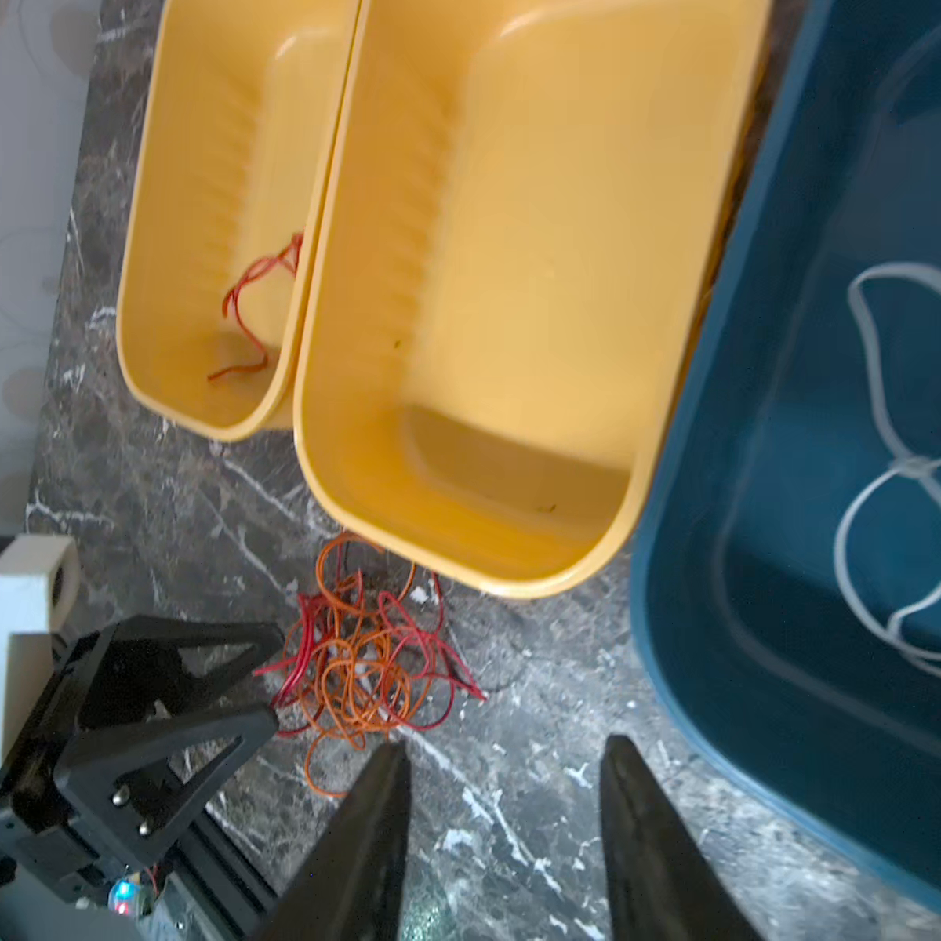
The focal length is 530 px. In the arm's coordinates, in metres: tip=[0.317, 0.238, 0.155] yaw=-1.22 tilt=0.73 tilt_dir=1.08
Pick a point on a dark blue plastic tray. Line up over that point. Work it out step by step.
Dark blue plastic tray: at (671, 571)
Going straight down, the gripper lands at: (674, 617)
Error right in the picture ≈ 0.009 m
Error up in the picture ≈ 0.022 m
Picture right, in the arm's axes = (cos(yaw), sin(yaw)) = (cos(-1.22), sin(-1.22)) = (0.344, -0.939)
Picture up, in the arm's axes = (-sin(yaw), cos(yaw)) = (0.939, 0.344)
Move = error right × picture right + error up × picture up = 0.009 × (0.344, -0.939) + 0.022 × (0.939, 0.344) = (0.024, -0.001) m
New position = tip + move = (0.317, 0.238) + (0.024, -0.001) = (0.341, 0.237) m
Distance to move = √(0.024² + (-0.001)²) = 0.024 m
Lined up before the move (within 0.02 m)? 0.024 ≥ 0.02, so no
